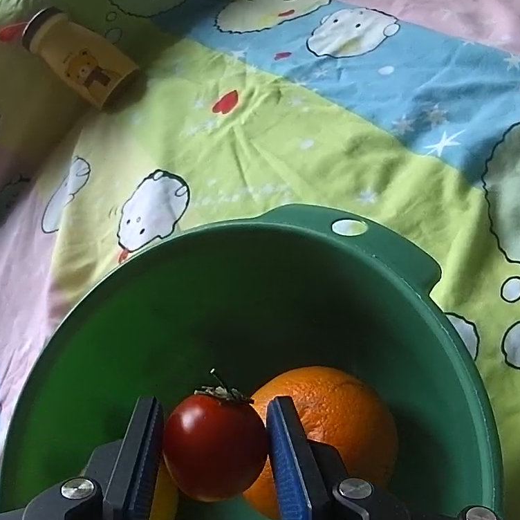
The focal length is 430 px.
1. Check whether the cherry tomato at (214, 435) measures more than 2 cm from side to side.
yes
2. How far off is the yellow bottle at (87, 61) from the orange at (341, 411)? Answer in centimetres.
42.6 cm
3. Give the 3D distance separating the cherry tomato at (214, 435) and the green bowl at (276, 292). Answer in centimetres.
8.5 cm
